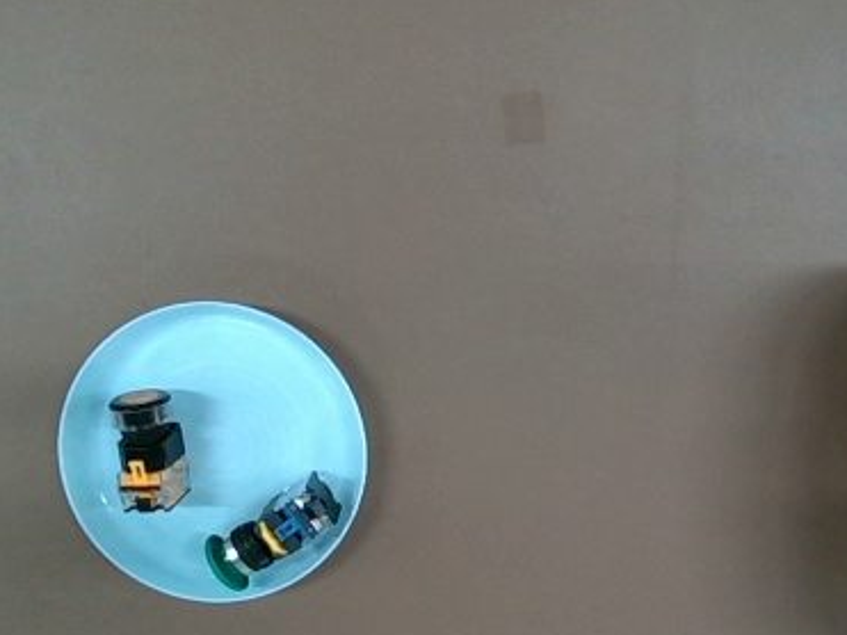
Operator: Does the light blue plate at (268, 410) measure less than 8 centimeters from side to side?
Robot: No.
